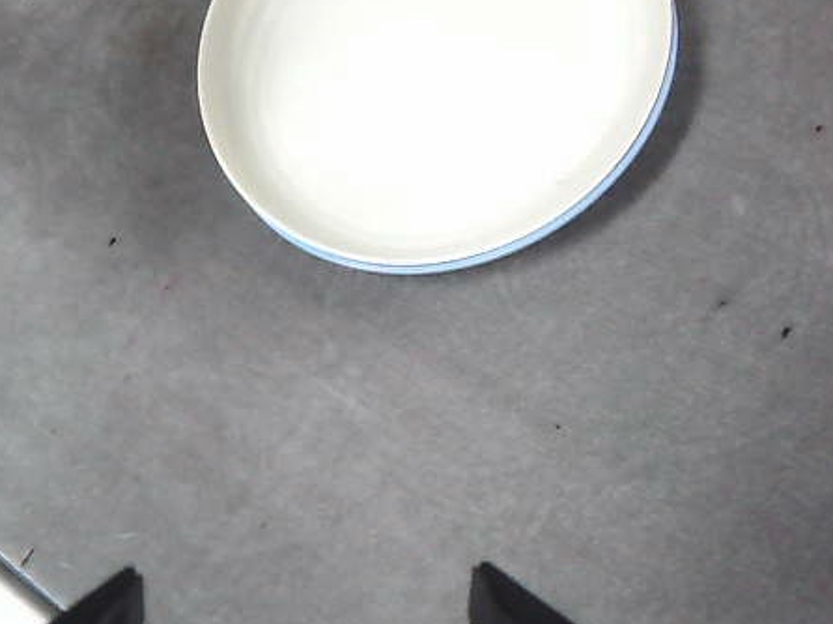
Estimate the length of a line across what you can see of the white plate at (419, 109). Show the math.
Physical span: about 19.6 cm
Edges: (202, 109), (660, 109)
Span in the image = 660 - 202 = 458 px
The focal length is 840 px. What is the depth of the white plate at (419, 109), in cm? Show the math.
Depth = focal length * physical span / span in the image = 840 * 19.6 / 458 = 35.9 cm
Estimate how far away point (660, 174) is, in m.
0.350
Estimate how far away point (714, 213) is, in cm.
33.9
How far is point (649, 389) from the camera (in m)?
0.327
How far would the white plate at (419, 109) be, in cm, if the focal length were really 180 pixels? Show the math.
Depth = focal length * physical span / span in the image = 180 * 19.6 / 458 = 7.7 cm
